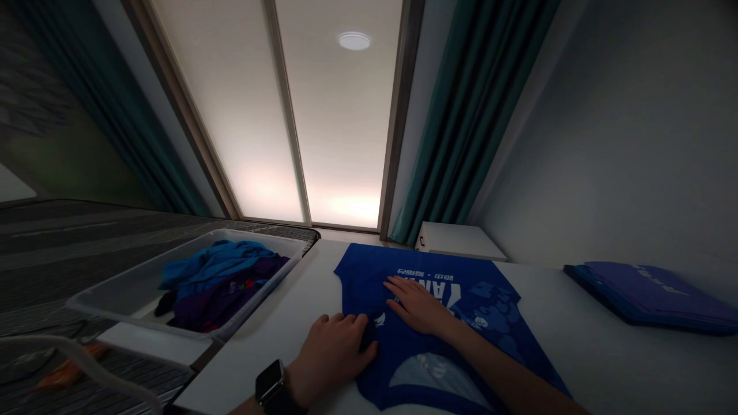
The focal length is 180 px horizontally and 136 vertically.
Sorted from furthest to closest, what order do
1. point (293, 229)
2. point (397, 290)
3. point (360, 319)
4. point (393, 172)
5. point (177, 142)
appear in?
point (177, 142)
point (393, 172)
point (293, 229)
point (397, 290)
point (360, 319)

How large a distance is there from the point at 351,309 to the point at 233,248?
0.416 metres

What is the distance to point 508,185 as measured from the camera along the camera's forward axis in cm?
131.2

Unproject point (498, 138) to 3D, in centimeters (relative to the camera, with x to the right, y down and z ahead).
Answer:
(74.0, -54.8, 103.6)

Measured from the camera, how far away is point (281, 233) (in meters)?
1.014

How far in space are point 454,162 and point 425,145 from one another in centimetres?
22.4

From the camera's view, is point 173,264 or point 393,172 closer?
point 173,264

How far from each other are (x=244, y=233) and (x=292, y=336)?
0.397m

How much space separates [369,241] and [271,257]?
1.356 m

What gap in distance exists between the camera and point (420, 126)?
1.093 meters

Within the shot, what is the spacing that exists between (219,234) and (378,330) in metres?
0.569

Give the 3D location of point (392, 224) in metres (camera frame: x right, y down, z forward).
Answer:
(0.209, 0.164, 1.598)

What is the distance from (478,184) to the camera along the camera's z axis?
4.031 ft

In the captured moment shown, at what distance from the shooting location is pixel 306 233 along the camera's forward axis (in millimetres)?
1008

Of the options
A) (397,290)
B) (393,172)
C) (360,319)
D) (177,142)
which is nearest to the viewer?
(360,319)

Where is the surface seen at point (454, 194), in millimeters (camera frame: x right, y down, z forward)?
(598, -145, 1265)

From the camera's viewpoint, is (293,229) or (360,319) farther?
(293,229)

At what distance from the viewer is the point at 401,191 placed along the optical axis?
1.402 metres

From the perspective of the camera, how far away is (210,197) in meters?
1.991

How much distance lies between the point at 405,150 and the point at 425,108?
31.6 centimetres

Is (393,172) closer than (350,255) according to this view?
No

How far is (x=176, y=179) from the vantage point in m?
1.762

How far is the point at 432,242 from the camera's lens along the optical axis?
3.856 feet
